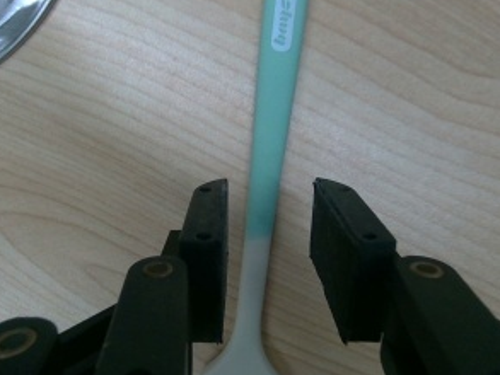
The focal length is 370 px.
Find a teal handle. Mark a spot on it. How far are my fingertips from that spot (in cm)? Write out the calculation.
Where the fingertips would meet: pixel (269, 207), depth ≈ 11.2 cm
Teal handle: pixel (267, 171), depth ≈ 13.3 cm
Forward = object depth − fingertip depth = 13.3 − 11.2 = 2.1 cm
Right of the fingertips ≈ 0.1 cm
Down from the fingertips ≈ -1.2 cm
Straight-line distance = √(forward² + right² + down²) = √(2.1² + 0.1² + (-1.2)²) = 2.4 cm
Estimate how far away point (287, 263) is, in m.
0.135
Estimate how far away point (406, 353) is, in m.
0.065
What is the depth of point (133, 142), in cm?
13.6
